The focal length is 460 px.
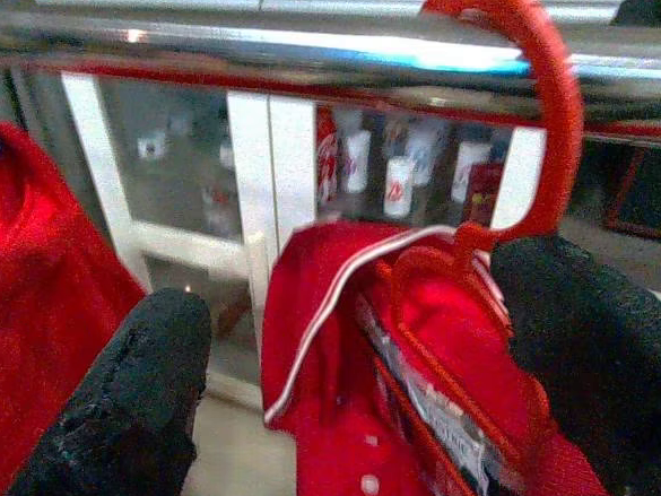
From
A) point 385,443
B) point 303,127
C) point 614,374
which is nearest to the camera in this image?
point 614,374

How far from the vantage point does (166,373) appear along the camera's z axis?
7.3 cm

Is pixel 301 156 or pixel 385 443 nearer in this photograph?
pixel 385 443

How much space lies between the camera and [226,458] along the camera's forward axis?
864 mm

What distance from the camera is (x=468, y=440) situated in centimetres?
18.7

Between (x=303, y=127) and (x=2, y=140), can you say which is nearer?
(x=2, y=140)

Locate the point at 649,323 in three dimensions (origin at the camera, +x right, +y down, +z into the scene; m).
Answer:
(0.044, 0.011, 0.065)

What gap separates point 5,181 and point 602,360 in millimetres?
327

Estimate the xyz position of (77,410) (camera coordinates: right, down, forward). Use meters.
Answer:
(-0.035, 0.022, 0.062)

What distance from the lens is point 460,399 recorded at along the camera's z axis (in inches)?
7.32

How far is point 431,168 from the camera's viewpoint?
69.2cm

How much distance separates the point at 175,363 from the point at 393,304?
0.13m

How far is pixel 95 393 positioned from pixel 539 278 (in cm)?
7.6

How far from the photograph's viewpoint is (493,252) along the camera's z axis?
0.10 meters

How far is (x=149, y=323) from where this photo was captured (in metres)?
0.08

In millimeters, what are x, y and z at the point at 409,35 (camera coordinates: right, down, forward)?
(18, -48, 102)

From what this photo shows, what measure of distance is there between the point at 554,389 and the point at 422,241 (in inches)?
4.03

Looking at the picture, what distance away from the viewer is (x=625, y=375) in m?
0.07

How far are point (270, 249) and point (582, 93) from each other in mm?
678

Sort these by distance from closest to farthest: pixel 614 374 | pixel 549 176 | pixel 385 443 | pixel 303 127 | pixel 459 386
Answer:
pixel 614 374 → pixel 549 176 → pixel 459 386 → pixel 385 443 → pixel 303 127

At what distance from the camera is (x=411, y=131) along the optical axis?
671mm

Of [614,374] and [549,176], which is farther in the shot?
[549,176]
